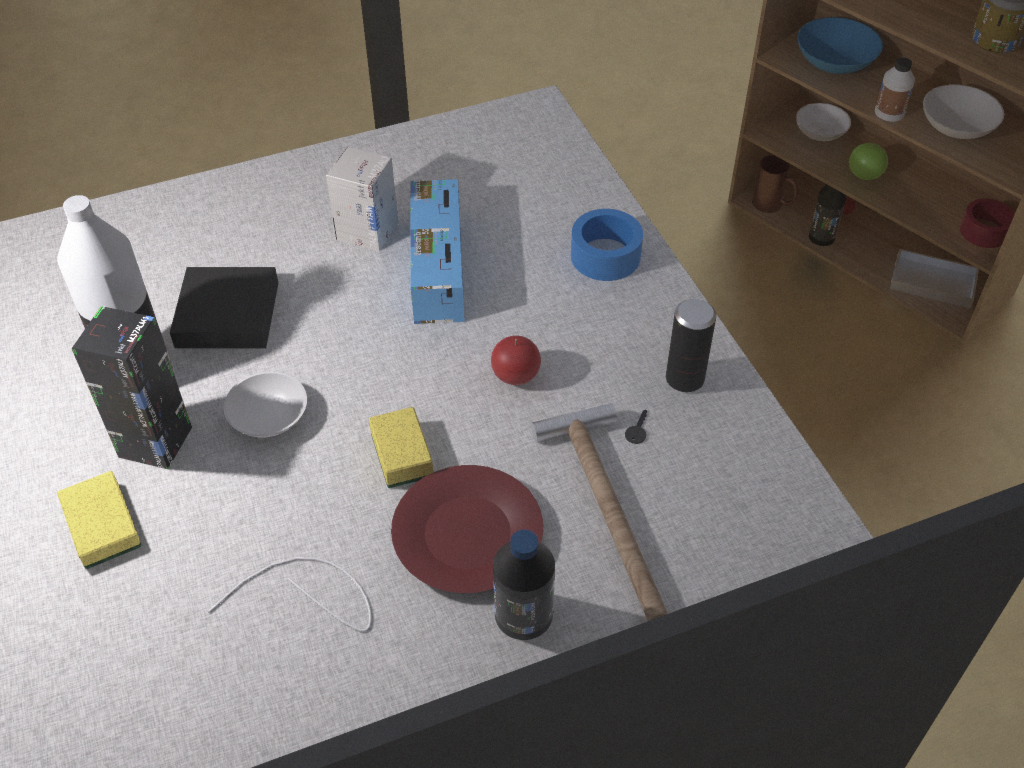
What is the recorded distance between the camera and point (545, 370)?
163.4 centimetres

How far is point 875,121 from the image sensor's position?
237.6 centimetres

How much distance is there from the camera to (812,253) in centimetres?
271.0

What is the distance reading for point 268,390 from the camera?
62.99 inches

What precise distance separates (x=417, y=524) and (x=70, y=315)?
63.1 centimetres

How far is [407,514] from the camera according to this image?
1467 mm

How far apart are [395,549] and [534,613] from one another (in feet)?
0.666

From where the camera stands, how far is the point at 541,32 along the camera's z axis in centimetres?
328.0

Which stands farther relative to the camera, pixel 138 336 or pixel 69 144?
pixel 69 144

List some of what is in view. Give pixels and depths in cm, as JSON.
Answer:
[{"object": "box", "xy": [436, 252], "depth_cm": 168.4}, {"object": "key", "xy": [637, 431], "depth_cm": 156.1}]

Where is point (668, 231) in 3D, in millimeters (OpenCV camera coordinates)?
(363, -354, 2760)

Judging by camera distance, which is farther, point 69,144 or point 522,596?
point 69,144

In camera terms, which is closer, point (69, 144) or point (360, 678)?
point (360, 678)

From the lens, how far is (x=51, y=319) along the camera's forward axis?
1700 mm

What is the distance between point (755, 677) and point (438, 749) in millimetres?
330

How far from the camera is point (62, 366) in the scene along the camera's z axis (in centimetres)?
164.3

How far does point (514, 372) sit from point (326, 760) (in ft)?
2.426

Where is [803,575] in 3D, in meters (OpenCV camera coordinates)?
(0.250, 0.164, 1.022)
